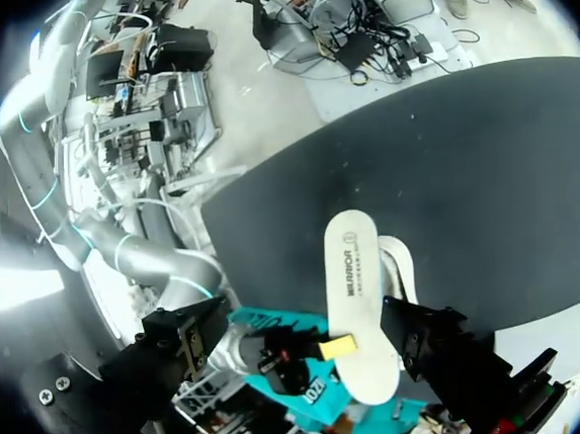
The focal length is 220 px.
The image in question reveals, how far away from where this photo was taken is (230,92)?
1.51 metres

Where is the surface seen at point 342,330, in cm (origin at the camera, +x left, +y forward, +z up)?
(-6.0, 21.8, -13.2)

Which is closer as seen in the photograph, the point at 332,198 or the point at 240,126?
the point at 332,198

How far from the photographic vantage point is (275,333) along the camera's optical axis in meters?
0.27

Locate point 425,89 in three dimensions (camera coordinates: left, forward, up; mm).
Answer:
(-165, 192, 163)

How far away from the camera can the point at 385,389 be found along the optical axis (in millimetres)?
169

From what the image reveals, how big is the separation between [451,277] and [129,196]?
16.748 ft

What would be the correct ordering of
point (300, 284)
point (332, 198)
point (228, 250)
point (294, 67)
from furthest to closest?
point (294, 67), point (228, 250), point (300, 284), point (332, 198)

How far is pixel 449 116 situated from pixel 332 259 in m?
0.23

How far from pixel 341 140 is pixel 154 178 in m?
1.25

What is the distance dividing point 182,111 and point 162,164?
1478mm

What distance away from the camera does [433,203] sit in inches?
9.24

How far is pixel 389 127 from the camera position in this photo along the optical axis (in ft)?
0.80

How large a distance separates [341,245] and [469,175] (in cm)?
18.7

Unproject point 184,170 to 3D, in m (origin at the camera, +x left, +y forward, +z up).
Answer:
(1.308, 2.384, 0.584)

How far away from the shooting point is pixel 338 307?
0.740 ft

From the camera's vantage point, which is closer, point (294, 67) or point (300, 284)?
point (300, 284)

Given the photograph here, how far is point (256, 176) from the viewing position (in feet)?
1.47

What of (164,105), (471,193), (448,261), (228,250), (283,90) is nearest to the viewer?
(471,193)

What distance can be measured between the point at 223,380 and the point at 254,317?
3499 mm

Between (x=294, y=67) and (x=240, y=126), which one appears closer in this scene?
(x=294, y=67)

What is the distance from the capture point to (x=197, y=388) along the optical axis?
8.111ft

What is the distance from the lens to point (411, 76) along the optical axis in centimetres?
63.9
